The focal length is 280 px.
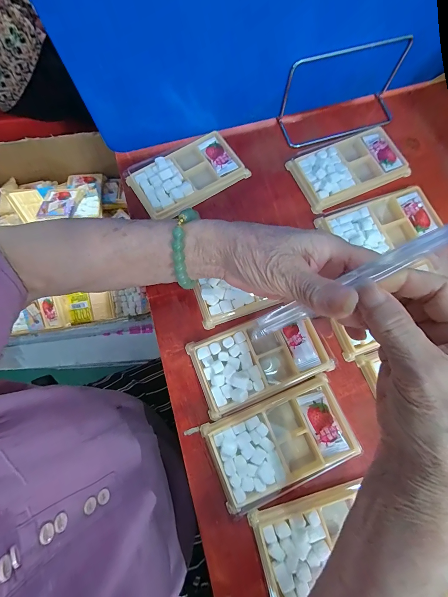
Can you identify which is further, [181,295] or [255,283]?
[181,295]

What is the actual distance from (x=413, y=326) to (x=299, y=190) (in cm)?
25.7

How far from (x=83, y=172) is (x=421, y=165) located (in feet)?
2.029

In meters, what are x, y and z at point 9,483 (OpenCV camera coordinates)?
(-0.149, 0.129, 0.192)

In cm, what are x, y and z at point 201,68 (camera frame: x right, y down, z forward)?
(-2.5, -25.9, 31.0)

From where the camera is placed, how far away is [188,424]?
0.279 meters

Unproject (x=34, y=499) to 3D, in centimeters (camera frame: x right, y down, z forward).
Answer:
(-14.2, 15.1, 20.7)

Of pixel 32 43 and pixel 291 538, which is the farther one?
pixel 32 43

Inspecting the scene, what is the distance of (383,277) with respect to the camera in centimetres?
16.3

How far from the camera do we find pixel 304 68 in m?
0.314

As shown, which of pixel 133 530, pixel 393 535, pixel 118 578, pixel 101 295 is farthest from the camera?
pixel 101 295

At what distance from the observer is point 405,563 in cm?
14.2

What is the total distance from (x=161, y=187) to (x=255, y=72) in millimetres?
175

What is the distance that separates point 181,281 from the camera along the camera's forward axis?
232mm

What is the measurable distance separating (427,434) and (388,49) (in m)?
0.408

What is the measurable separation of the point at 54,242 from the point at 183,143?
217 millimetres

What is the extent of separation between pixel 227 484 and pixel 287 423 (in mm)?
81

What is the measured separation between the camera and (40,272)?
23.9cm

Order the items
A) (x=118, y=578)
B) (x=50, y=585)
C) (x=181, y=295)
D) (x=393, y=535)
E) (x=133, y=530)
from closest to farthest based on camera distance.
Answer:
(x=393, y=535)
(x=50, y=585)
(x=118, y=578)
(x=133, y=530)
(x=181, y=295)

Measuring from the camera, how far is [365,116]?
1.278 feet

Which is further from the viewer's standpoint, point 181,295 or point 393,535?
point 181,295

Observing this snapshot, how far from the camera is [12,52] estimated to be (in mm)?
525

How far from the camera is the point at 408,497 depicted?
148 mm
